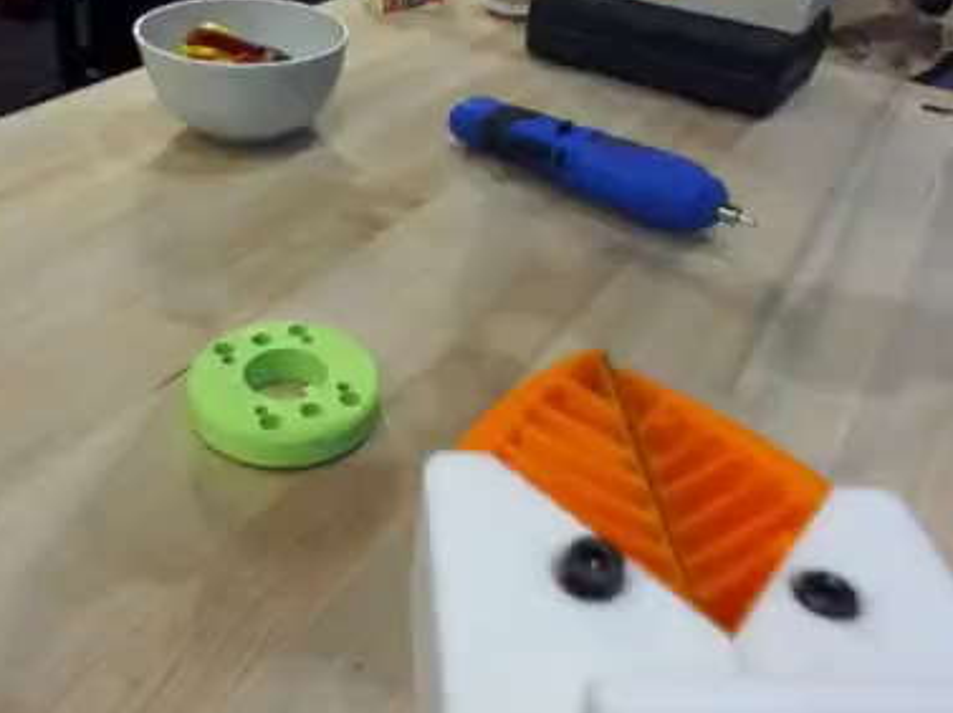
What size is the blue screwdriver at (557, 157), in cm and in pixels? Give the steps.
Actual span ≈ 21.8 cm
Endpoints: (450, 124), (752, 217)
Span in pixels = √((752 − 450)² + (217 − 124)²) = 316 px
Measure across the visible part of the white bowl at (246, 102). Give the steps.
Actual span ≈ 13.0 cm
Endpoints: (147, 69), (339, 69)
Span in pixels = 339 − 147 = 192 px
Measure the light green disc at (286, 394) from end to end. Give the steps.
Actual span ≈ 8.5 cm
Endpoints: (188, 394), (377, 394)
Span in pixels = 377 − 188 = 189 px
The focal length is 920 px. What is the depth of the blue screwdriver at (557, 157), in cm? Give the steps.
Depth = focal length × actual span / span in pixels = 920 × 21.8 / 316 = 63.5 cm
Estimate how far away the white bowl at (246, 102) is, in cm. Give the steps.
Depth = focal length × actual span / span in pixels = 920 × 13.0 / 192 = 62.3 cm
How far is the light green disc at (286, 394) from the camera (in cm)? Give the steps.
Depth = focal length × actual span / span in pixels = 920 × 8.5 / 189 = 41.4 cm
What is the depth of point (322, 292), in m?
0.520
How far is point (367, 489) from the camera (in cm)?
39.8
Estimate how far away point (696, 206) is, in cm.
56.6
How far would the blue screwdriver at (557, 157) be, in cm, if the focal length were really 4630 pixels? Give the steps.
Depth = focal length × actual span / span in pixels = 4630 × 21.8 / 316 = 319.4 cm
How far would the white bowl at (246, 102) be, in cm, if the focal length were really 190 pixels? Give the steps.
Depth = focal length × actual span / span in pixels = 190 × 13.0 / 192 = 12.9 cm
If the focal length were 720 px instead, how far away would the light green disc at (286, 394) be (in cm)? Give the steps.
Depth = focal length × actual span / span in pixels = 720 × 8.5 / 189 = 32.4 cm
